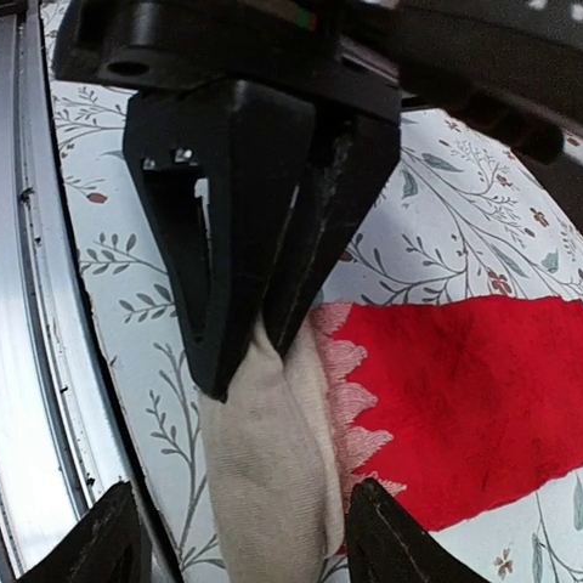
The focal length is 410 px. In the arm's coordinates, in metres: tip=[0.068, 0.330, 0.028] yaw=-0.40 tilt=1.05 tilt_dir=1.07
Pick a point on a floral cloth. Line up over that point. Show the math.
Floral cloth: at (462, 225)
Spot straight below the gripper: (244, 500)
Error right in the image: about 0.125 m
Error up in the image: about 0.129 m
Image right, in the arm's axes = (cos(yaw), sin(yaw)) = (cos(-0.40), sin(-0.40)) = (0.921, -0.389)
Image up, in the arm's axes = (-sin(yaw), cos(yaw)) = (0.389, 0.921)
Move = error right * image right + error up * image up = 0.125 * (0.921, -0.389) + 0.129 * (0.389, 0.921) = (0.165, 0.070) m
New position = tip + move = (0.068, 0.330) + (0.165, 0.070) = (0.233, 0.400) m
Length of the move = sqrt(0.165^2 + 0.070^2) = 0.179 m
Lined up to begin with (within 0.02 m)? 0.179 >= 0.02, so no
